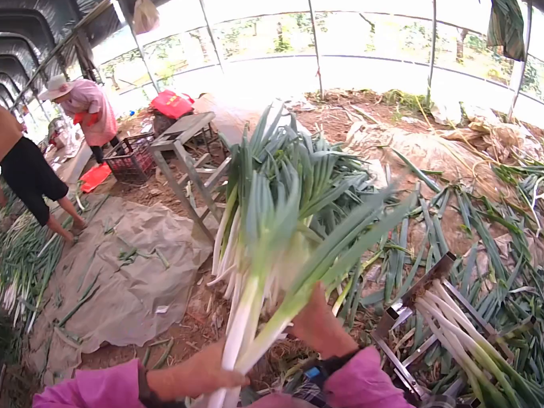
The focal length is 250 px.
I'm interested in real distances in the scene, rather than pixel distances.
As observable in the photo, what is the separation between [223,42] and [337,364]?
18.530 ft

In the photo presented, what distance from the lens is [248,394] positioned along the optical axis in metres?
0.70

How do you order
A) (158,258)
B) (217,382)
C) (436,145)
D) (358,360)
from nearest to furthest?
(217,382)
(358,360)
(158,258)
(436,145)

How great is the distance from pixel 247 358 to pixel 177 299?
87.9 cm

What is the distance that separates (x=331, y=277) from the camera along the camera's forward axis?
15.62 inches

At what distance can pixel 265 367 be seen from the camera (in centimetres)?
75.7

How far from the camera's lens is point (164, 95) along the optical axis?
1822 millimetres

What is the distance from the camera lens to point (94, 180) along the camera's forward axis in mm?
2009

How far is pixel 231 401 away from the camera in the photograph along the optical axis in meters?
0.28

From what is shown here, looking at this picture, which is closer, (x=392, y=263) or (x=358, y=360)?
(x=358, y=360)

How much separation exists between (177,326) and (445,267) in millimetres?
1112

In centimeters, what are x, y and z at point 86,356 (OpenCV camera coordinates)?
(-97.6, 77.0, 81.0)

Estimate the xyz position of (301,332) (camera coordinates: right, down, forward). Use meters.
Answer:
(0.050, 0.220, 0.380)

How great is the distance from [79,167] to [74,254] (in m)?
1.41

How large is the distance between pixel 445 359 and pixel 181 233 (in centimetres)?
143.1

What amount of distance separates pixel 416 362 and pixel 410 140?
1.39m

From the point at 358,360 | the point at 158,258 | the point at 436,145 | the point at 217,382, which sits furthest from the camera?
the point at 436,145

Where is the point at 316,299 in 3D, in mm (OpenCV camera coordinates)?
(67, 144, 347)

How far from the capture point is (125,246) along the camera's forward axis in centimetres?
135.3

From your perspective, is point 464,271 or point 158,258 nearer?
point 464,271

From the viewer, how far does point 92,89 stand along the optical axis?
1454mm

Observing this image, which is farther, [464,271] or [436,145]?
[436,145]

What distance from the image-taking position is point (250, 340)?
1.080 ft
